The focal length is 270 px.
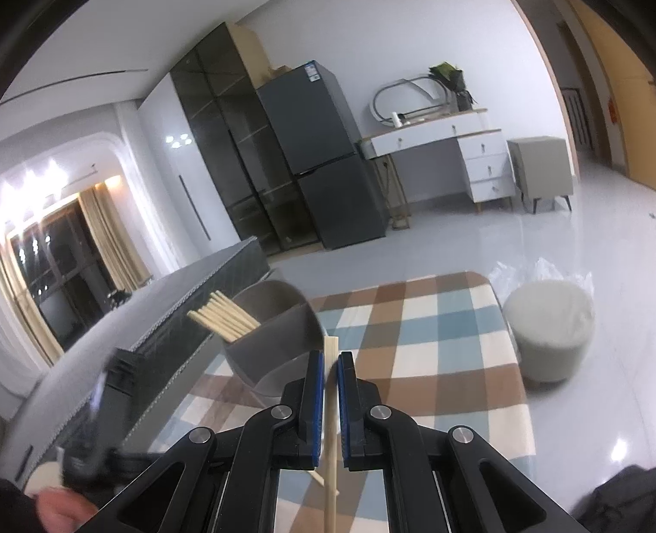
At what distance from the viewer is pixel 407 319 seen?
42.7 centimetres

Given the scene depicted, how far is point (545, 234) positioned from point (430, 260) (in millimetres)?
720

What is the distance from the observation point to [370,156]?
1.70 metres

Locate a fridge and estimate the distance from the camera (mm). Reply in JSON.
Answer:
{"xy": [320, 159], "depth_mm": 1750}

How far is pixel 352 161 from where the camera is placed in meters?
1.70

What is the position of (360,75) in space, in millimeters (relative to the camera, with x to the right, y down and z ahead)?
(259, -1600, 1782)

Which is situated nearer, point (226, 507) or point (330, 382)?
point (226, 507)

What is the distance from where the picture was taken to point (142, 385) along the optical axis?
1.982 ft

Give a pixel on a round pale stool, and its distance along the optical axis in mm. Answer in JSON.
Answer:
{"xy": [548, 332], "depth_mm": 423}

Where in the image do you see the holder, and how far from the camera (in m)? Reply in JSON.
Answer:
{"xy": [273, 336], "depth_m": 0.283}

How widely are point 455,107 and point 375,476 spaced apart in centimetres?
228.3

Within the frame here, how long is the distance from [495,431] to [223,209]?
253.6 centimetres

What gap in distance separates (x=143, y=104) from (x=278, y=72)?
163.9 centimetres

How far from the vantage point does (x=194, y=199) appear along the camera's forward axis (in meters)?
2.38

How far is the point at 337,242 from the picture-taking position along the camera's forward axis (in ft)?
6.67

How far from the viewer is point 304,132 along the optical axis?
167.9cm

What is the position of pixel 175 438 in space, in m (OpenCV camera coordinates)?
(-0.272, 0.295, 0.336)

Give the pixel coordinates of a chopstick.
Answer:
[330,422]

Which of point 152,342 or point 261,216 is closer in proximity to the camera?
point 152,342

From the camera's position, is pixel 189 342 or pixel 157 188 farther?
pixel 157 188

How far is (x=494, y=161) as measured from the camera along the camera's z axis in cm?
144.3
